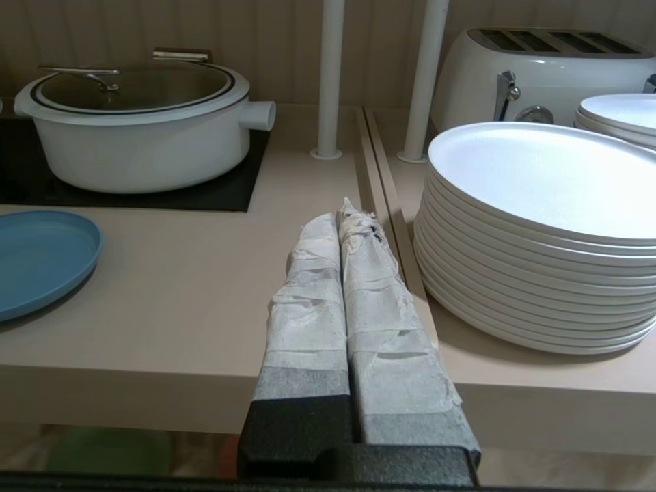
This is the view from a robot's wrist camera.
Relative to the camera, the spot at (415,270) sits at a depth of 15.7 in.
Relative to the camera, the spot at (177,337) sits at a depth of 12.9 in.
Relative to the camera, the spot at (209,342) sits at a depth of 12.8 in.
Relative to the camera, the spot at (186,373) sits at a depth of 12.0 in.
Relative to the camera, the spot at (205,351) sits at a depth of 12.5 in.
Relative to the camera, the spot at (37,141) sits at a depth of 24.3 in.
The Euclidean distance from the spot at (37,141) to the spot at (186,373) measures 20.3 in.
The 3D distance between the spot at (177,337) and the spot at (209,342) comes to 1.0 in.
